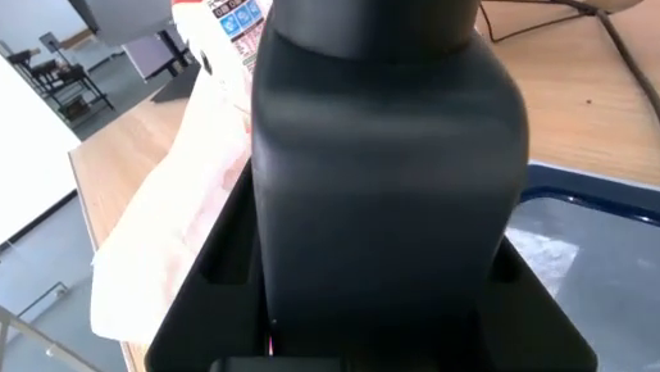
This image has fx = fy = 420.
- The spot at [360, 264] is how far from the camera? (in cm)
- 6.5 centimeters
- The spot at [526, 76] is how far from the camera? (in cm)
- 35.7 centimeters
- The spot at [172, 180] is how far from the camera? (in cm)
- 38.4 centimeters
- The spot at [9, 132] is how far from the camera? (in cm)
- 276.9 centimeters
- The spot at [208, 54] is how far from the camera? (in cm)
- 32.3 centimeters
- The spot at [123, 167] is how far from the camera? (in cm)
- 65.2 centimeters
